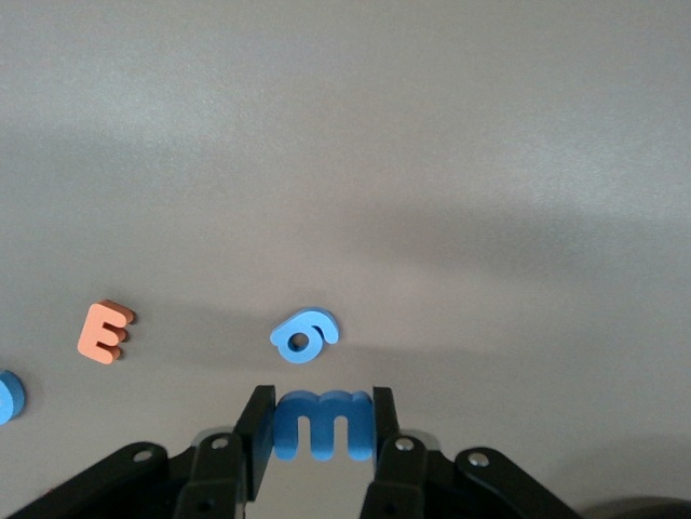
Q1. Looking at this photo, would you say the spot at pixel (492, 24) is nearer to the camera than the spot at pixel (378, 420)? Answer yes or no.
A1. No.

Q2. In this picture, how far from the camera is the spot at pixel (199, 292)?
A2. The depth of the spot at pixel (199, 292) is 22.3 centimeters.

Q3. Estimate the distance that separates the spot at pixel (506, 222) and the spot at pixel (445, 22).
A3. The actual distance between the spot at pixel (506, 222) and the spot at pixel (445, 22) is close to 9.9 centimeters.

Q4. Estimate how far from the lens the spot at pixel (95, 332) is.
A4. The range from the camera to the spot at pixel (95, 332) is 22.1 centimeters.

